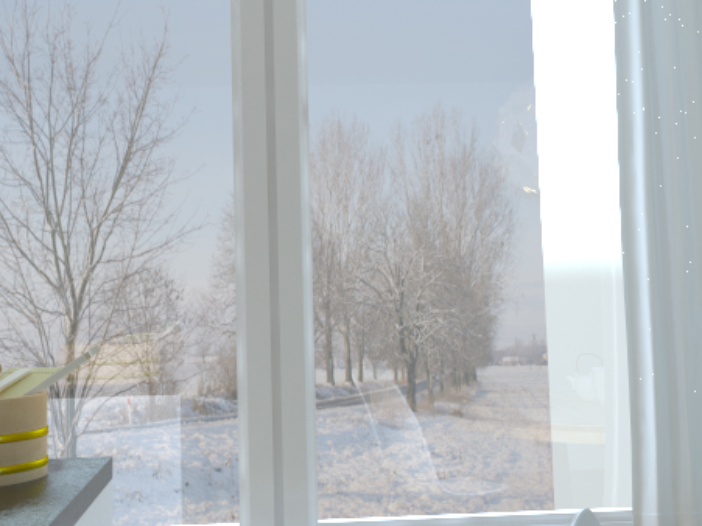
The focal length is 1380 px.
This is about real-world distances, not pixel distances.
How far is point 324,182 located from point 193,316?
509mm

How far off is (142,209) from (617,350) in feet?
4.47

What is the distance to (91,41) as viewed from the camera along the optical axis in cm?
377

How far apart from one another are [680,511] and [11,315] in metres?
1.84

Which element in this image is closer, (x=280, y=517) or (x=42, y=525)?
(x=42, y=525)

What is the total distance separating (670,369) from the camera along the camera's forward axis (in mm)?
3699

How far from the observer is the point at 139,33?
12.4ft

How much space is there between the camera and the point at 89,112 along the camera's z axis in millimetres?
3765

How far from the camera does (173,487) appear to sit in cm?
376

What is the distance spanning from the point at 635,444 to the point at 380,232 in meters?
0.88

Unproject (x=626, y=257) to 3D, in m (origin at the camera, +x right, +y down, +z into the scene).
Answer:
(0.74, -0.02, 3.74)

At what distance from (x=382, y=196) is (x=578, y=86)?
0.64 meters

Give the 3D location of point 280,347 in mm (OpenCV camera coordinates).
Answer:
(-189, 225, 3753)

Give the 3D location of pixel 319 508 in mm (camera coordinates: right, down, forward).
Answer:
(-83, 652, 3781)

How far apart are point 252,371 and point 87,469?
1.31 metres

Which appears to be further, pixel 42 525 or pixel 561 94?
pixel 561 94

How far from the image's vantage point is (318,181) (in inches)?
150

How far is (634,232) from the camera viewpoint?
373 cm

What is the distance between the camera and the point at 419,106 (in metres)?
3.83

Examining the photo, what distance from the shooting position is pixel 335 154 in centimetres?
381
